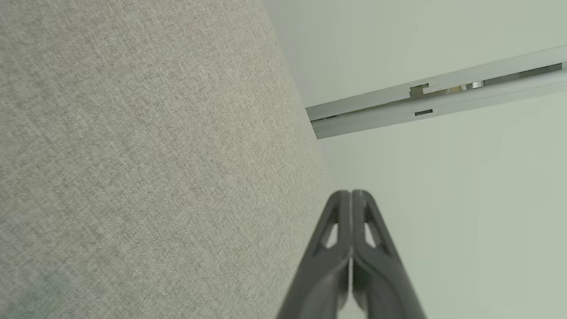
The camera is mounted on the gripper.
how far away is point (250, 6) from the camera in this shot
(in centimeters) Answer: It's roughly 34.3 cm from the lens.
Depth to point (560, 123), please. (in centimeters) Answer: Close to 59.9 cm.
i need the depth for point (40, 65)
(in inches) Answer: Estimated at 6.3 in.
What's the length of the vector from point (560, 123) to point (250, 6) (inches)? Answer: Roughly 23.9 in.
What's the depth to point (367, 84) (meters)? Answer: Close to 0.675 m.
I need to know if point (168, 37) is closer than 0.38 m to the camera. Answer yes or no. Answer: yes
